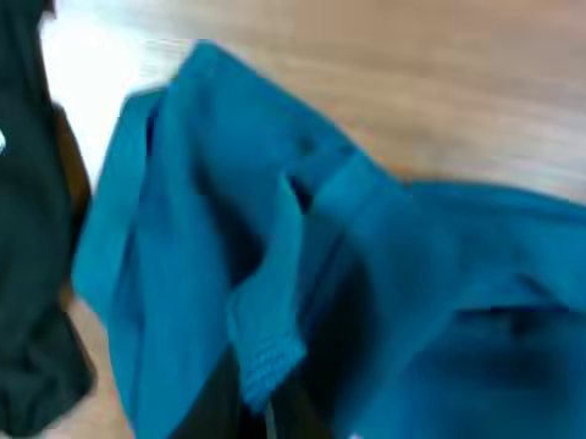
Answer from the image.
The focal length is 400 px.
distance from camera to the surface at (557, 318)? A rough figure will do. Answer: Measured from the camera, the surface at (557, 318) is 32 cm away.
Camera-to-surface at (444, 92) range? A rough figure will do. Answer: The surface at (444, 92) lies at roughly 29 cm from the camera.
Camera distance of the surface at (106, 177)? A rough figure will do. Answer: Seen from the camera, the surface at (106, 177) lies at a depth of 27 cm.
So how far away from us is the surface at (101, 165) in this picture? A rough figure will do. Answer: In this image, the depth of the surface at (101, 165) is roughly 27 cm.
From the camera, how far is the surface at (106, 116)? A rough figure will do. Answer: Seen from the camera, the surface at (106, 116) lies at a depth of 27 cm.
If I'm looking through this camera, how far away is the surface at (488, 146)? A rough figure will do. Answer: The range from the camera to the surface at (488, 146) is 30 cm.
